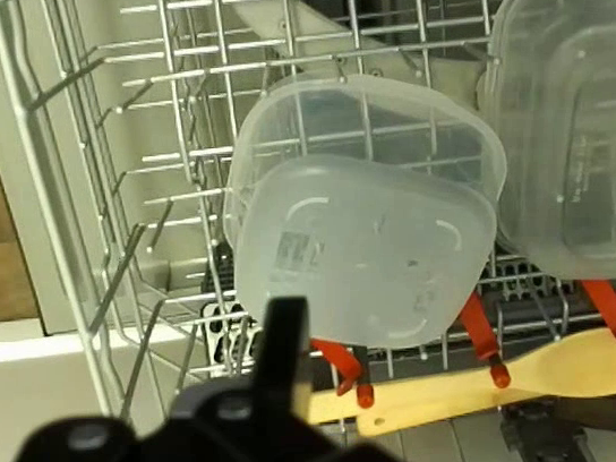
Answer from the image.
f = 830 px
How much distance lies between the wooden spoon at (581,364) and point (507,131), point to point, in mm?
163 mm or so.
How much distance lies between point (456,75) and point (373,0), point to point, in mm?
74 mm or so.
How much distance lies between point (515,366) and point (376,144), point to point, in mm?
180 mm or so.
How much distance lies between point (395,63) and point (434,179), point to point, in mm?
96 mm or so.
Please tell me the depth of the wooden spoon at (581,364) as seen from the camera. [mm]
528 mm.
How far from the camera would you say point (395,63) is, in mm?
Around 515 mm.
